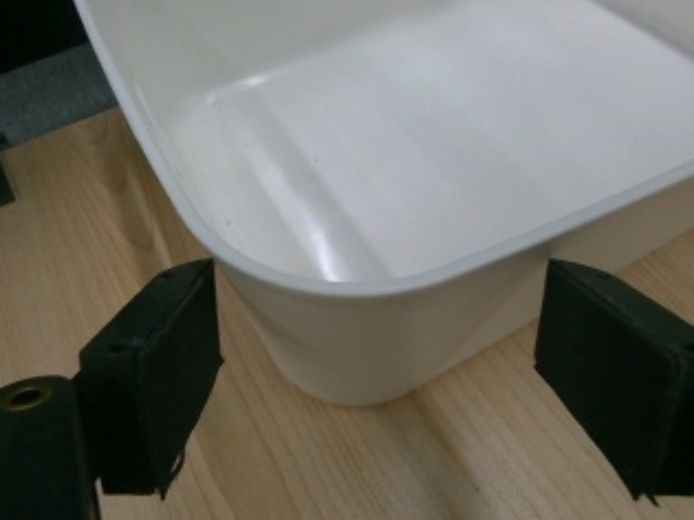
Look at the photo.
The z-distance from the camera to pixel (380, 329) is 3.5 inches.
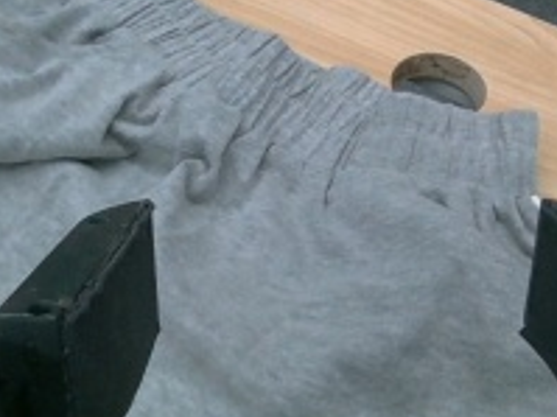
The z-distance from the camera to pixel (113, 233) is 3.5 inches.
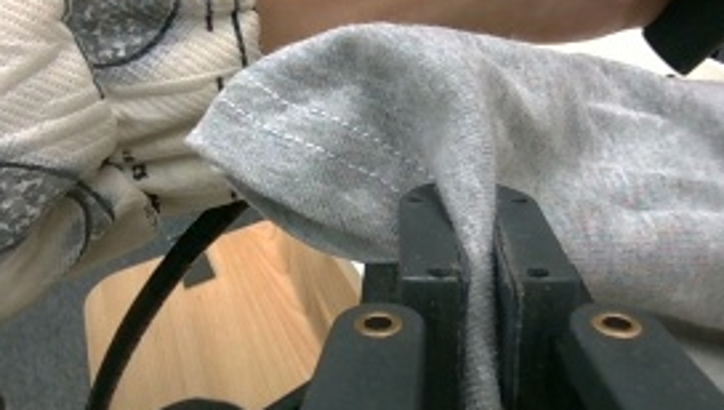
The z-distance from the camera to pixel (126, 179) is 6.7 inches.
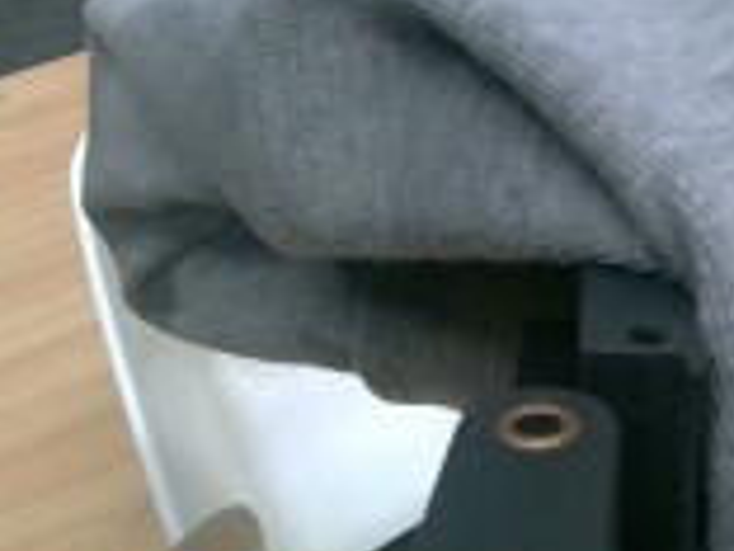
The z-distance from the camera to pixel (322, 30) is 3.9 inches.
